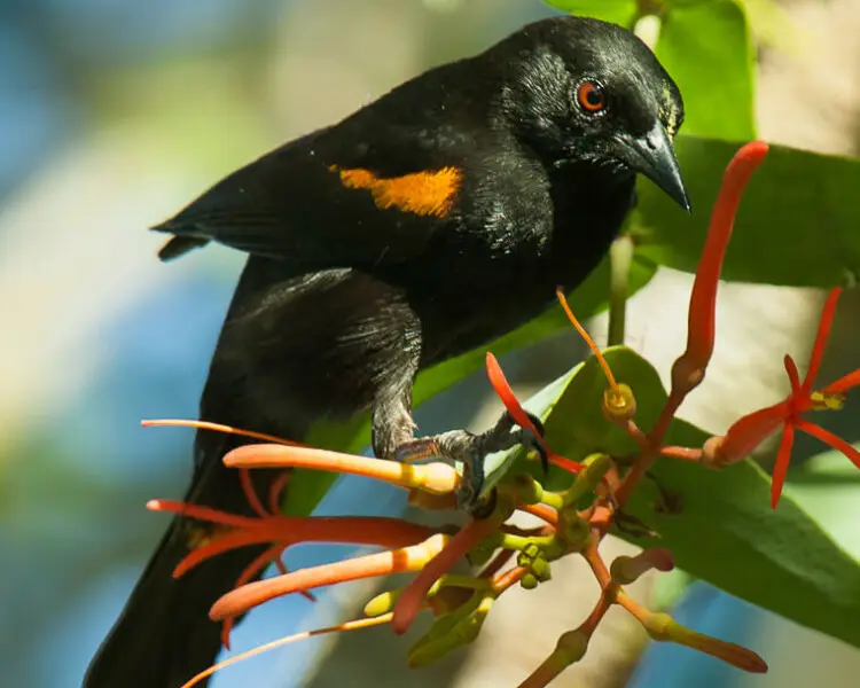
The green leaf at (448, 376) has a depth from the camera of 265 millimetres.
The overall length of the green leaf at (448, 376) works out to 76 millimetres.
